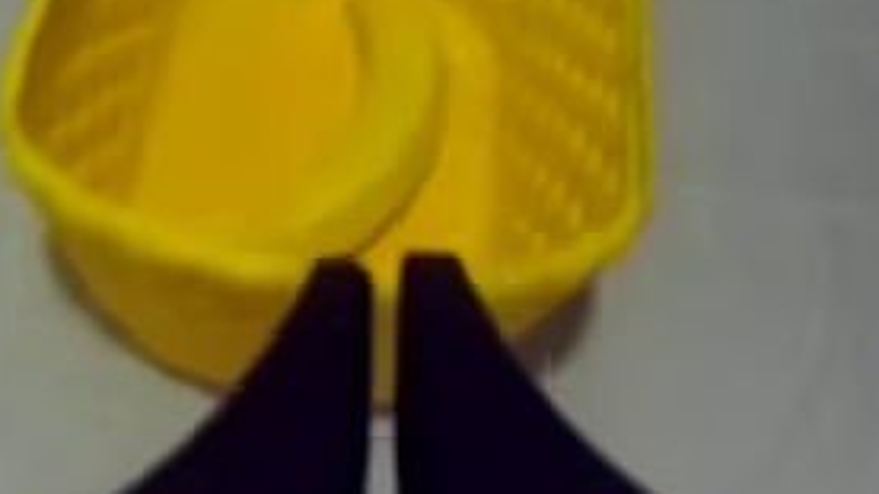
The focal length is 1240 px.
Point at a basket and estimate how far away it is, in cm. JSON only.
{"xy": [326, 71], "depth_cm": 45.5}
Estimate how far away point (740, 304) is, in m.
0.429
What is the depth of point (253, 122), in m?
0.438
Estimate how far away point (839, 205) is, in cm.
46.3
